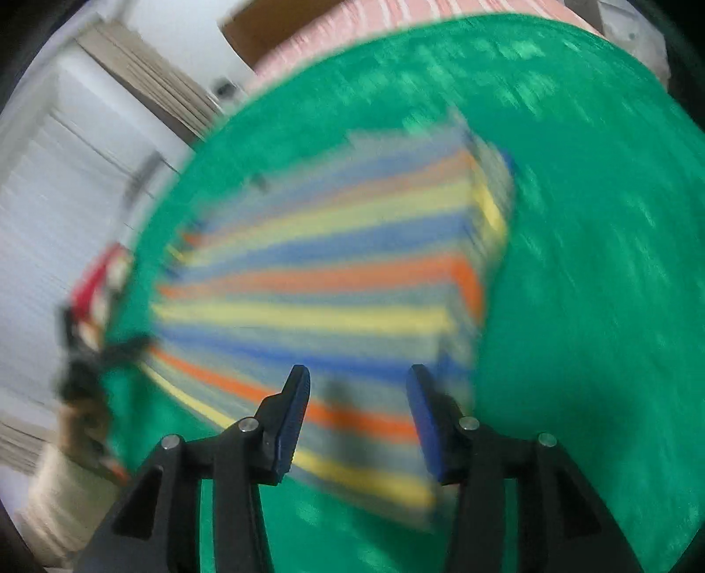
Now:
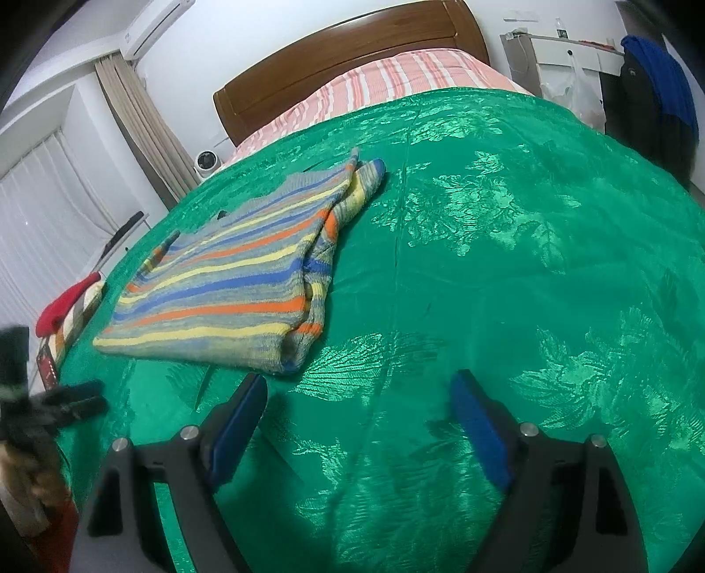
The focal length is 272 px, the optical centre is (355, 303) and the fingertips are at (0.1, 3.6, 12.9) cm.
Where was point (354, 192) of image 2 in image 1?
[486, 212]
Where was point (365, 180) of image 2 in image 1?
[496, 187]
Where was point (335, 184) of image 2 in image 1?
[447, 178]
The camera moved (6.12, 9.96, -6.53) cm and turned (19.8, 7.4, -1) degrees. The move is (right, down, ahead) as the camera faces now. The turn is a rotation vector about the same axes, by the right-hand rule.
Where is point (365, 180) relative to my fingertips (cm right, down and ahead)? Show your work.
Match in image 1: (496, 187)
Lens distortion: large, but it mostly cancels out here
Without the rotation = (496, 187) rotated by (-19.8, -7.4, 1) degrees = (446, 292)
Shift in y = 292 - 180 = 112 px
Pixels from centre = 292 - 303 = -11 px
Depth = (focal length * move down - pixels from centre * move ahead) / shift = (272 * 9.96 - (-11) * (-6.53)) / 112 = (2709.12 - 71.83) / 112 = 2637.29 / 112 = 23.5 cm
Right of the camera: about 0.9 cm
Down from the camera: about -11.6 cm
Offset = (right, down, depth) - fingertips = (0.9, -11.6, 23.5) - (0.1, 3.6, 12.9) = (0.8, -15.2, 10.6) cm
Would closing now pinch that exact spot? no
